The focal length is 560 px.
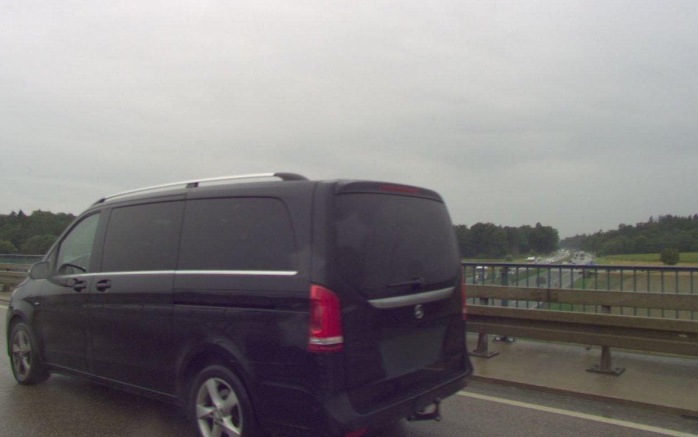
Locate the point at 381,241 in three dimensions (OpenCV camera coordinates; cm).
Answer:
(16, 11, 280)

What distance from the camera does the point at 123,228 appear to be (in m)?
4.43

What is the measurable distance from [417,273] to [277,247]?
2.98 ft

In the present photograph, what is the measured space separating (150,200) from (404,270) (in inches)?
96.3

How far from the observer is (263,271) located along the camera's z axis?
3.30 m

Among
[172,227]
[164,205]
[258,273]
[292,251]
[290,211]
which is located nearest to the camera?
[290,211]

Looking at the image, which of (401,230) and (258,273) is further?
(258,273)

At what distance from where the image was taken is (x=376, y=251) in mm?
2821

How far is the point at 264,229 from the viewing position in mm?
3070

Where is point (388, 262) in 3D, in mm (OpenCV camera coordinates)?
(194, 210, 2755)

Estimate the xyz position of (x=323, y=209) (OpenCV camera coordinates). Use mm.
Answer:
(-139, -50, 3057)

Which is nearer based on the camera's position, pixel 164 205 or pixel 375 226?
pixel 375 226

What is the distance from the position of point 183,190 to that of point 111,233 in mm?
937

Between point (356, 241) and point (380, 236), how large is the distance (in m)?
0.17

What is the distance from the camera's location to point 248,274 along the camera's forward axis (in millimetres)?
3410

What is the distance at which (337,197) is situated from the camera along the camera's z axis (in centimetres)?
295

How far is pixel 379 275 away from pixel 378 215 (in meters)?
0.29

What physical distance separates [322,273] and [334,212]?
338mm

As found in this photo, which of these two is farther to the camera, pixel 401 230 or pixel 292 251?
pixel 292 251

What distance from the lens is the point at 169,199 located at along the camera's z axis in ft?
13.7

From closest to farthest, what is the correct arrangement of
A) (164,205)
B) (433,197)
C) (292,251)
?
(433,197) < (292,251) < (164,205)

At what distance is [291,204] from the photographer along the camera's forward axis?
133 inches

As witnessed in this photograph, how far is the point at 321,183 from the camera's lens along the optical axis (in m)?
3.16
